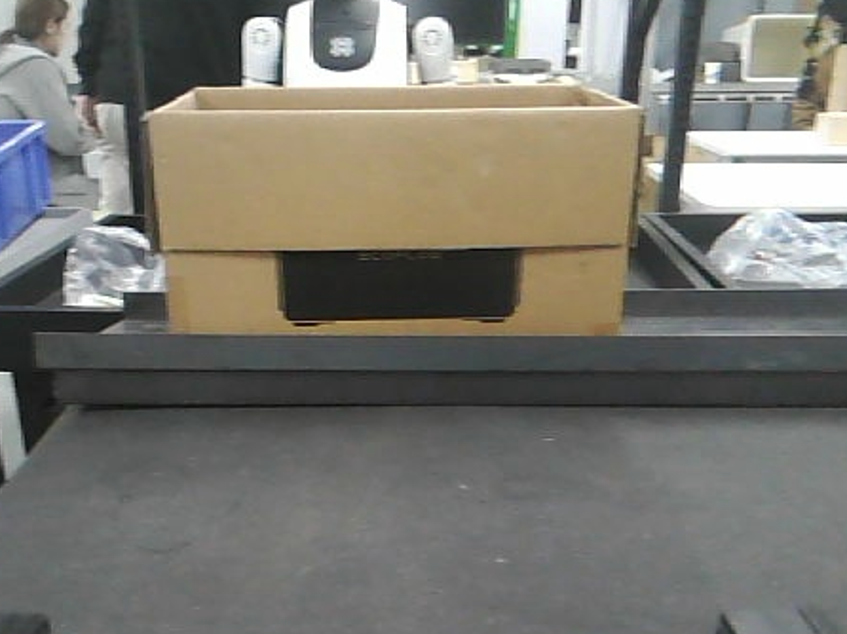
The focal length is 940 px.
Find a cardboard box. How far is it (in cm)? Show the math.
Location: (382, 177)
Endpoints: (158, 209), (631, 209)
Size in pixels = 631 - 158 = 473 px
True size ≈ 44.9 cm
Distance from the camera = focal length × true size / size in pixels = 940 × 44.9 / 473 = 89.2 cm
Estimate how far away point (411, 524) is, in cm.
75.0
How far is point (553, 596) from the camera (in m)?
0.663
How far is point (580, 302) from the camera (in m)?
0.951
